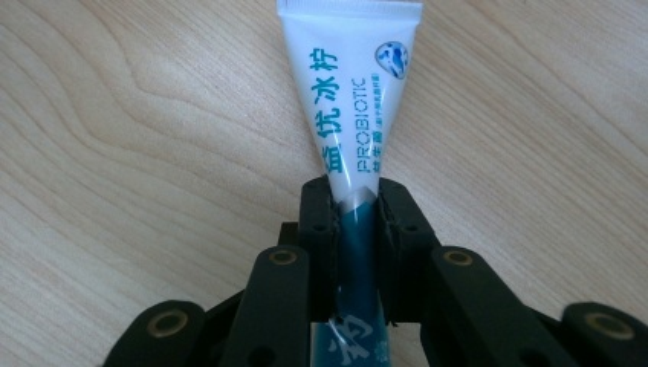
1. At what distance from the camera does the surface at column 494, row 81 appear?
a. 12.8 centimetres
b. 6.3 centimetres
a
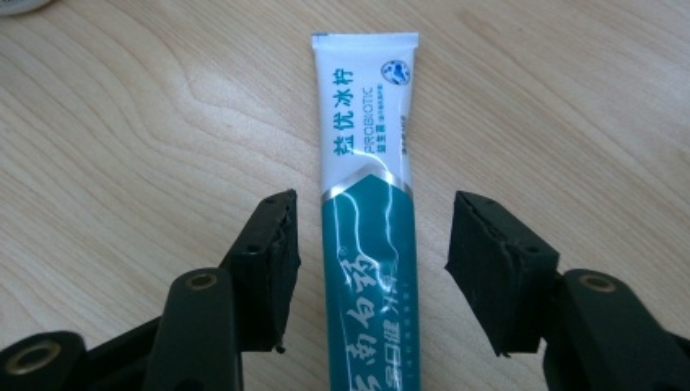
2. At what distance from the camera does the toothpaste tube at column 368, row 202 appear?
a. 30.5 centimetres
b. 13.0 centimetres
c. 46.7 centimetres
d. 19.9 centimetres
b
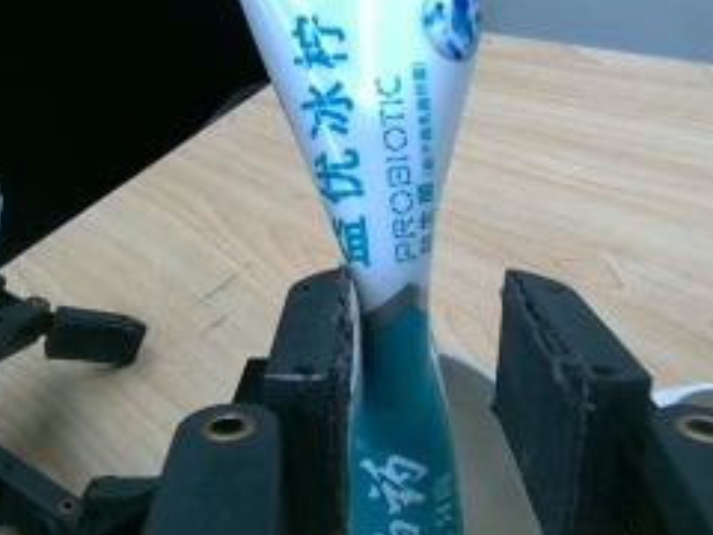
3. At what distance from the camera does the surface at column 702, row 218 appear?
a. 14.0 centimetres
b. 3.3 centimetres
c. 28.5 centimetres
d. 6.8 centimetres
c
